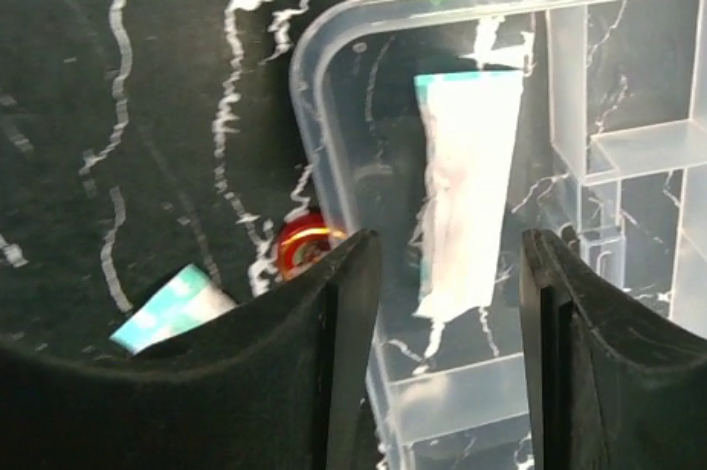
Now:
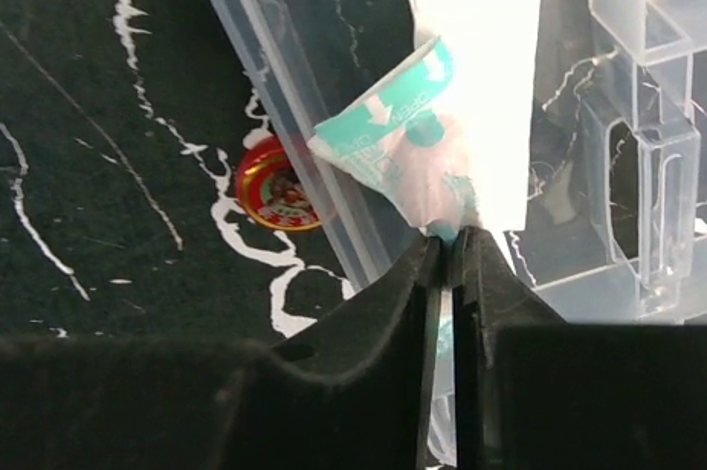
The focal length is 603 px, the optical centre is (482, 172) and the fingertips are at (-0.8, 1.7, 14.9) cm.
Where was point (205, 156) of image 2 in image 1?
[256, 225]
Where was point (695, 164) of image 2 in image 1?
[622, 260]
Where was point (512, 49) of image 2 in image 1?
[493, 166]
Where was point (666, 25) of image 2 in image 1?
[604, 158]
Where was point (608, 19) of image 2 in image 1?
[563, 150]
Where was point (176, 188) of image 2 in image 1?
[227, 248]
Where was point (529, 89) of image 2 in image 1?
[504, 196]
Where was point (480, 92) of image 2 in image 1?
[467, 194]
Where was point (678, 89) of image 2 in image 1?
[612, 204]
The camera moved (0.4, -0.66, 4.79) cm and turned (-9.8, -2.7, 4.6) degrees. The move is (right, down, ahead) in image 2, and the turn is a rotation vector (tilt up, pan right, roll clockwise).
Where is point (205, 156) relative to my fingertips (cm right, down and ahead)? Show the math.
In image 1: (256, 225)
Lens distortion: small
Without the rotation = (256, 225) rotated by (9.8, 2.7, -4.6) degrees = (289, 138)
Parallax in x = 289 − 205 = 84 px
Pixels from centre = 289 − 482 = -193 px
Depth = (focal length × move right − pixels from centre × move ahead) / parallax = (603 × 0.4 − (-193) × 4.79) / 84 = (241.2 − (-924.47)) / 84 = 1165.67 / 84 = 13.9 cm
Right of the camera = (x − centre x) × depth / focal length = (205 − 482) × 13.9 / 603 = -6.4 cm
Down from the camera = (y − centre y) × depth / focal length = (156 − 172) × 13.9 / 603 = -0.4 cm
From the fingertips = (right, down, depth) − fingertips = (-6.4, -0.4, 13.9) − (-0.8, 1.7, 14.9) = (-5.6, -2.1, -1.0) cm
Is that point where the fingertips would close? no
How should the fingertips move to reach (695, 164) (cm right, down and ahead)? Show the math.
In image 1: (622, 260)
Lens distortion: small
Without the rotation = (622, 260) rotated by (9.8, 2.7, -4.6) degrees = (653, 144)
Parallax in x = 653 − 695 = -42 px
Pixels from centre = 653 − 482 = 171 px
Depth = (focal length × move right − pixels from centre × move ahead) / parallax = (603 × 0.4 − 171 × 4.79) / (-42) = (241.2 − 819.09) / (-42) = -577.89 / (-42) = 13.8 cm
Right of the camera = (x − centre x) × depth / focal length = (695 − 482) × 13.8 / 603 = 4.9 cm
Down from the camera = (y − centre y) × depth / focal length = (164 − 172) × 13.8 / 603 = -0.2 cm
From the fingertips = (right, down, depth) − fingertips = (4.9, -0.2, 13.8) − (-0.8, 1.7, 14.9) = (5.7, -1.9, -1.1) cm
Is that point where the fingertips would close? no
